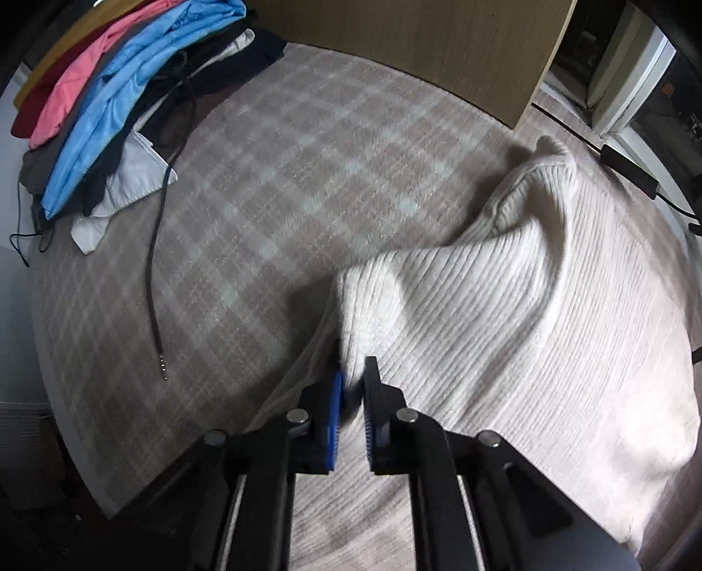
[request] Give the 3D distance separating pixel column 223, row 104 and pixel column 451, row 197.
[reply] 10.1in
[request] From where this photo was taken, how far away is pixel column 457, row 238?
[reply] 6.2in
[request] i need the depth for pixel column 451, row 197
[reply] 6.5in
